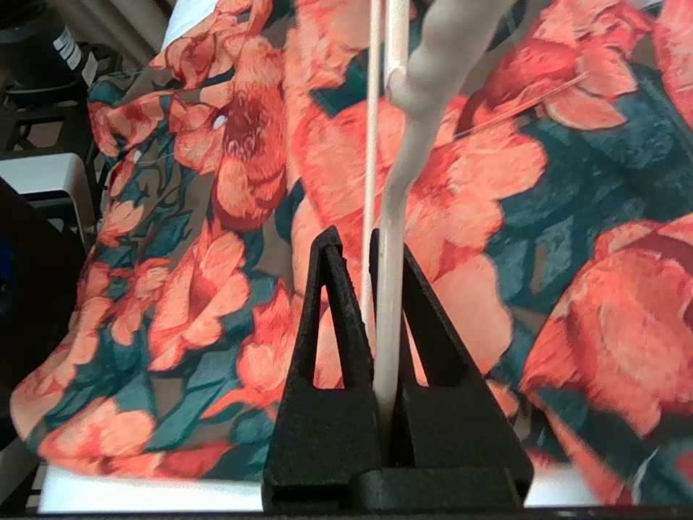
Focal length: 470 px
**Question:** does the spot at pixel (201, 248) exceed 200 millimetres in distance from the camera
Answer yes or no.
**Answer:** Yes.

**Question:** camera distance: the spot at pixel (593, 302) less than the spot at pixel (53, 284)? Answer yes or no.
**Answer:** Yes.

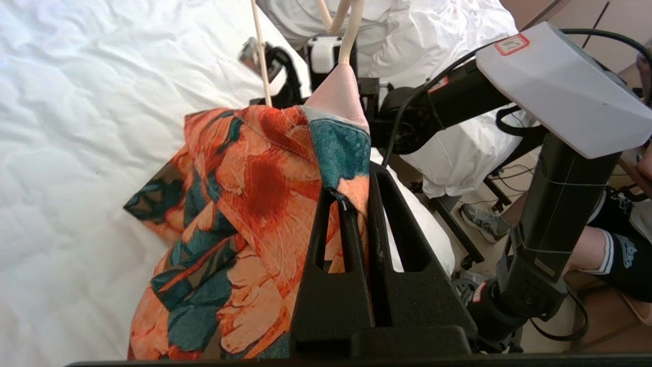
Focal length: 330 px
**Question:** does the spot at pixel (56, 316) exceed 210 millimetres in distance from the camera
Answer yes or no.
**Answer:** Yes.

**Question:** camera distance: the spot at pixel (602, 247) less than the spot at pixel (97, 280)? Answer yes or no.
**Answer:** No.

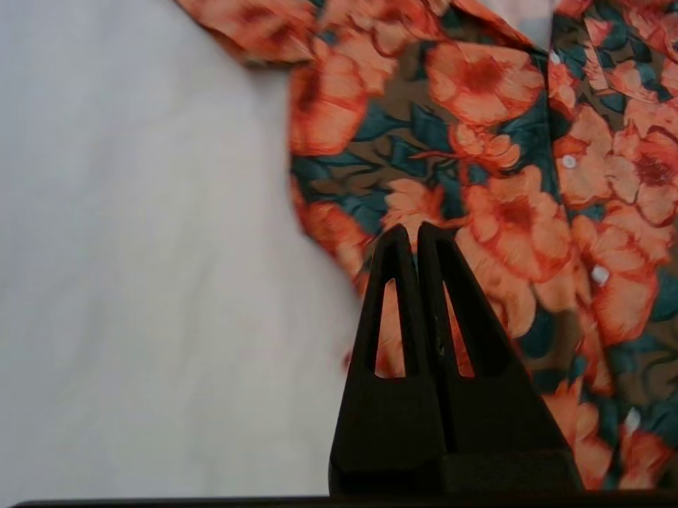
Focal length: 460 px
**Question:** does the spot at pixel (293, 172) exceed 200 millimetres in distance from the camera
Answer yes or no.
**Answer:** Yes.

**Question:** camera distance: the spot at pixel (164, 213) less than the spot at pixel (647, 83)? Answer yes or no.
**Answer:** Yes.

